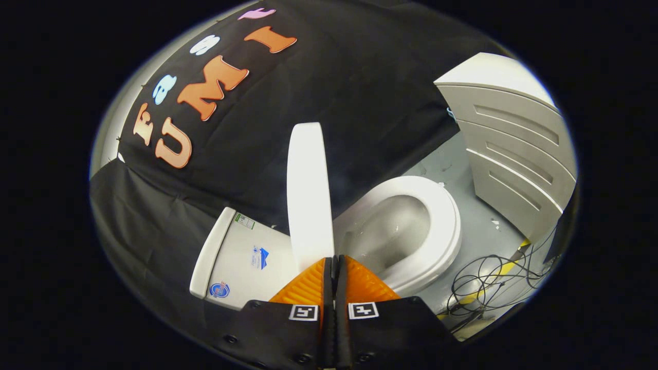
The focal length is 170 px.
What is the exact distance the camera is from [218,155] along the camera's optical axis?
82.3 cm

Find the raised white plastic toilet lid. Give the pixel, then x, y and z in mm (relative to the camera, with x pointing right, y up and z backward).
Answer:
[308, 195], at (-22, -3, -144)

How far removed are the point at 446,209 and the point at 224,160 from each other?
109.5 cm

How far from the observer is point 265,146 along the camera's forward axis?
86.9 centimetres

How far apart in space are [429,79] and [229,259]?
1.413 meters

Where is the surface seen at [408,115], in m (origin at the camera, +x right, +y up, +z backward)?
(0.466, 0.551, -0.879)

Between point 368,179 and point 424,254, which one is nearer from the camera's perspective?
point 424,254

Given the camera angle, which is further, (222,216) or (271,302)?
(222,216)

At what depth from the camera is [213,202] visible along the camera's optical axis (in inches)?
39.45

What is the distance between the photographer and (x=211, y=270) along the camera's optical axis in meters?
0.279

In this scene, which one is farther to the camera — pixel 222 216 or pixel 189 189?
pixel 189 189

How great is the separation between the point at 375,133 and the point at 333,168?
1.182 feet

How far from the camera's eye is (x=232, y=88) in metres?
0.610

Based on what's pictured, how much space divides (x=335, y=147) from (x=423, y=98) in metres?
0.702

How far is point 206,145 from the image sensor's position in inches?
30.05

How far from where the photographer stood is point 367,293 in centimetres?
8.3

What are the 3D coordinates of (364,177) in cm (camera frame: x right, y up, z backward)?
(20.7, 11.6, -111.8)

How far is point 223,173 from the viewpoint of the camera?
0.903m
